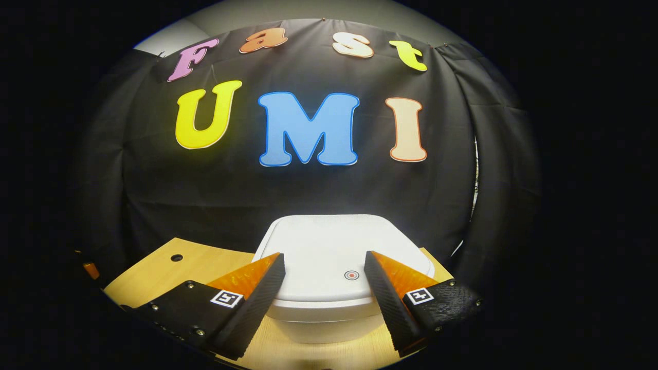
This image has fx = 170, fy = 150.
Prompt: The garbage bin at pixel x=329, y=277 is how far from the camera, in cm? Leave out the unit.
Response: 13.8

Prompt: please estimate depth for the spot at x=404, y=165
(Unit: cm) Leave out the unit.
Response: 57.5

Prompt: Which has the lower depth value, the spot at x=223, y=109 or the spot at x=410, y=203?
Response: spot at x=223, y=109

